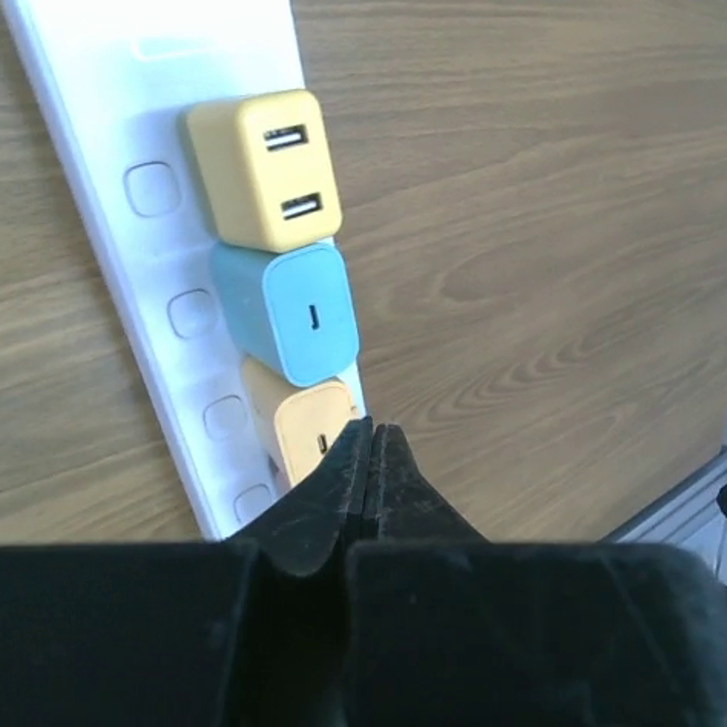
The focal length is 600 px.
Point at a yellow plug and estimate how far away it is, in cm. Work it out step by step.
Position in the image: (259, 148)
Endpoints: (249, 98), (281, 252)
Apparent size = sqrt((281 - 249)**2 + (252 - 98)**2) = 157 px
Real size ~ 3.9 cm
Depth = focal length * real size / apparent size = 600 * 3.9 / 157 = 14.9 cm
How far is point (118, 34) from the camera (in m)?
0.16
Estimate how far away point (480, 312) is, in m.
0.33
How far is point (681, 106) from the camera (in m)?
0.39
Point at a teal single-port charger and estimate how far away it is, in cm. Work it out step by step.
Position in the image: (287, 304)
Endpoints: (276, 254), (299, 386)
Apparent size = sqrt((299 - 276)**2 + (386 - 254)**2) = 134 px
Real size ~ 4.1 cm
Depth = focal length * real size / apparent size = 600 * 4.1 / 134 = 18.4 cm
